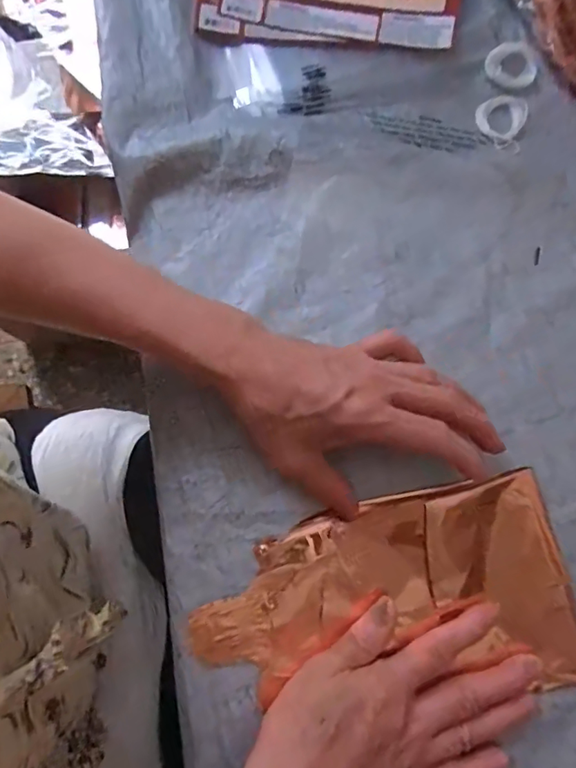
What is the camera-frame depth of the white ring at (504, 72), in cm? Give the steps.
Edges: (484, 66), (537, 66)
True size across the line of sight ~ 4.3 cm
Size in the image = 537 - 484 = 53 px
Focal length ~ 480 px
Distance from the camera = focal length * true size / size in the image = 480 * 4.3 / 53 = 38.9 cm
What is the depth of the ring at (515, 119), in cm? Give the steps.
Edges: (474, 117), (527, 117)
True size across the line of sight ~ 4.2 cm
Size in the image = 527 - 474 = 53 px
Distance from the camera = focal length * true size / size in the image = 480 * 4.2 / 53 = 38.0 cm
